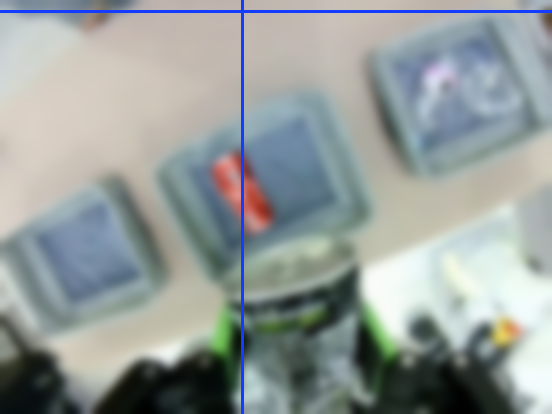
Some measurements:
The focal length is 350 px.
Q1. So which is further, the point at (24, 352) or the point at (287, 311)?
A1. the point at (24, 352)

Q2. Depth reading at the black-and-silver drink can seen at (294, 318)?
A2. 10.5 cm

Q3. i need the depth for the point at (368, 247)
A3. 61.0 cm

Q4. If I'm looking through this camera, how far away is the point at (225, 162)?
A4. 52.9 cm

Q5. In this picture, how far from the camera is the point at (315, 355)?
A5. 10.8 cm

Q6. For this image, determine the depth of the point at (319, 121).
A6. 54.7 cm

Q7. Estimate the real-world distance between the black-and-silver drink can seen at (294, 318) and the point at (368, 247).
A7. 53.0 cm

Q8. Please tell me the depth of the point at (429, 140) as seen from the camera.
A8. 56.2 cm

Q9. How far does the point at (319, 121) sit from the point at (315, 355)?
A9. 47.9 cm

